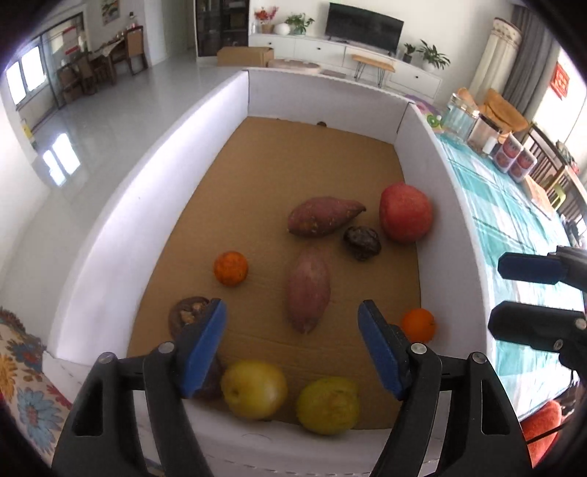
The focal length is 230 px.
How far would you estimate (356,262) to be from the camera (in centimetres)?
23.2

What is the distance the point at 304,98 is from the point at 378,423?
0.46 metres

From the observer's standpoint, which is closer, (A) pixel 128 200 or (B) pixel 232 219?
(A) pixel 128 200

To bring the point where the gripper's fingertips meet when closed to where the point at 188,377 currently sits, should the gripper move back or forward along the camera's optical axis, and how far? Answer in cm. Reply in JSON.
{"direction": "back", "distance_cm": 6.9}

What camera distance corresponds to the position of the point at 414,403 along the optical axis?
0.152 feet

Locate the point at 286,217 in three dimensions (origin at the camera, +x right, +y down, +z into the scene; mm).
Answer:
(-5, -29, 255)

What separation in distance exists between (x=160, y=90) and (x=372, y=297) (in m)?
2.75

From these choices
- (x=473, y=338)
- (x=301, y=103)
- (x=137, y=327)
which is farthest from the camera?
(x=301, y=103)

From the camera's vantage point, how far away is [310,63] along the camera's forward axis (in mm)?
2025

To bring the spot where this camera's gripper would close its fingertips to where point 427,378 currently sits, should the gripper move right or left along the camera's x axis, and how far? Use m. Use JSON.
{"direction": "right", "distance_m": 0.045}

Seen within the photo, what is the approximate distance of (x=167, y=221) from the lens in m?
0.22

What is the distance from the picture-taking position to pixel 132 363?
63 mm

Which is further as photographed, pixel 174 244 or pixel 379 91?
pixel 379 91

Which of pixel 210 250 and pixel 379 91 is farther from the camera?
pixel 379 91

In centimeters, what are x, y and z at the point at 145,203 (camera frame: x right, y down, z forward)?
(-13.0, -3.5, 17.1)

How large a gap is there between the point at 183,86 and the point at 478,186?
101.09 inches

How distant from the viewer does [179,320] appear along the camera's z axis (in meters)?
0.16

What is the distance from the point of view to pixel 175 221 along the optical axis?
9.30 inches

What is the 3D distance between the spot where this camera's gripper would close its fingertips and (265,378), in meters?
0.06

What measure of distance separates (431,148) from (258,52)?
2.60 meters

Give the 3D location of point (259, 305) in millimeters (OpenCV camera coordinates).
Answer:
(-28, 57, 200)

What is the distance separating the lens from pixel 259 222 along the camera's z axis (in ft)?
0.81

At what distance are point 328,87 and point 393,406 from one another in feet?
1.45

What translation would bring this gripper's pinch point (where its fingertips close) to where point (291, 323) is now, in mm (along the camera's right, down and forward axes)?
(1, 37, 64)

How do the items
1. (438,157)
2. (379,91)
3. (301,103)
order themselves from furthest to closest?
(301,103)
(379,91)
(438,157)

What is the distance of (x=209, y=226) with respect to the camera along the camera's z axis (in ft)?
0.79

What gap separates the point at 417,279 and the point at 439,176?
4.73 inches
